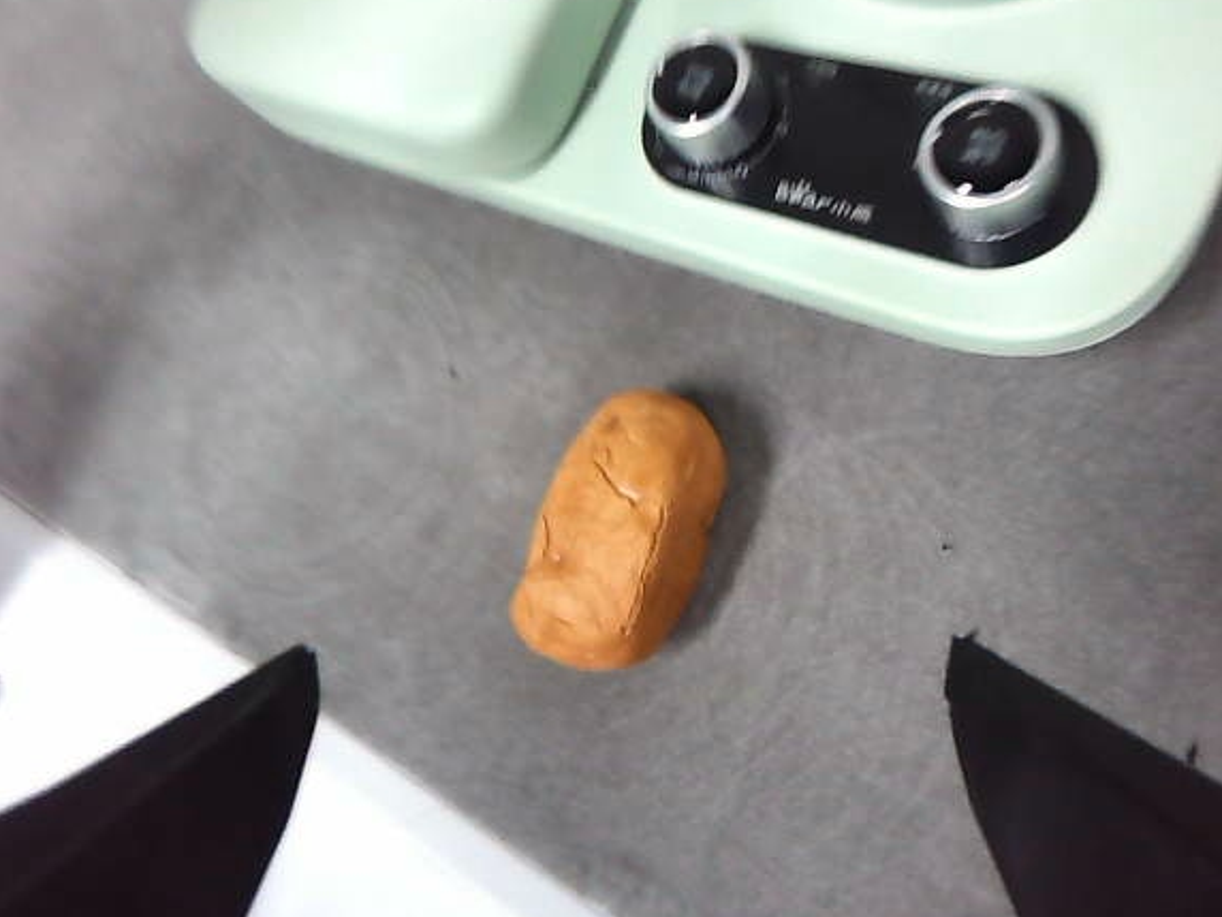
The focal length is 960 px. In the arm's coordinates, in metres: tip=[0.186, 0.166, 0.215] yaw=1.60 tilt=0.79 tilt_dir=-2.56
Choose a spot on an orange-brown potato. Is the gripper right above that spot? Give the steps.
Orange-brown potato: pixel (633, 501)
Where the gripper would land: (930, 707)
Gap right in the picture ≈ -0.072 m
Gap up in the picture ≈ 0.059 m
Picture right, in the arm's axes = (cos(yaw), sin(yaw)) = (cos(1.60), sin(1.60)) = (-0.029, 1.000)
Picture up, in the arm's axes = (-sin(yaw), cos(yaw)) = (-1.000, -0.029)
Move = gap right × picture right + gap up × picture up = -0.072 × (-0.029, 1.000) + 0.059 × (-1.000, -0.029) = (-0.057, -0.074) m
New position = tip + move = (0.186, 0.166) + (-0.057, -0.074) = (0.129, 0.092) m
Length of the move = √((-0.057)² + (-0.074)²) = 0.093 m
Lined up (within 0.02 m)? 0.093 ≥ 0.02, so no
